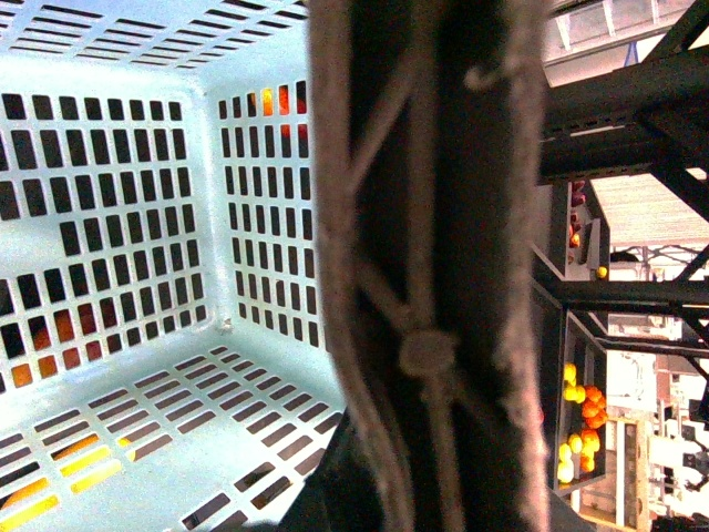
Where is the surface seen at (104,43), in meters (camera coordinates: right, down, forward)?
(-0.120, -0.110, 0.211)

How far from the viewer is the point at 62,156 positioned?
24.9cm

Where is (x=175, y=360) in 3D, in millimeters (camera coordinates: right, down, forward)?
(-132, 66, 325)

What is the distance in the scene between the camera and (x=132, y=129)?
27.5 centimetres

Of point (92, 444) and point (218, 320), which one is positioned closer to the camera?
point (92, 444)

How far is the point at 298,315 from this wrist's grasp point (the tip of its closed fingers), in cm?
21.5

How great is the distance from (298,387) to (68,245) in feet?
0.55

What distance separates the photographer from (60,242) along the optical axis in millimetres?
257

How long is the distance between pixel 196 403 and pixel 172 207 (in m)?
0.13

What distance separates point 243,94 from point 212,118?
35 millimetres

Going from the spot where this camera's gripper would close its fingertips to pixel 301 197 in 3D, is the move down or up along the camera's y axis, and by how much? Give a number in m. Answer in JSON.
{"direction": "up", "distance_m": 0.068}

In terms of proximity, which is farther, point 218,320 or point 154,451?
point 218,320

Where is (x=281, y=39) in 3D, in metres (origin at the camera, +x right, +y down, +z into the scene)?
(-0.037, -0.117, 0.223)

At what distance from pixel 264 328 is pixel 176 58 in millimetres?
188

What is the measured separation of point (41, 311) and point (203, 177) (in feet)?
0.43

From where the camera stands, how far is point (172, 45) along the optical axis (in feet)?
0.73

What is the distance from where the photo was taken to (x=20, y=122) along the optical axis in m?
0.23

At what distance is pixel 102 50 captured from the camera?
0.729ft

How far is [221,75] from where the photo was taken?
285 mm

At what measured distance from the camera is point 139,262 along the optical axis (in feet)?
0.97

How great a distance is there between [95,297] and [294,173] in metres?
0.15

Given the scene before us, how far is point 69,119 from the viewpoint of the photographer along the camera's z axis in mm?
248

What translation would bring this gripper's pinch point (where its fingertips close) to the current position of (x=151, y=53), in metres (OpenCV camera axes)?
(-0.119, -0.140, 0.137)
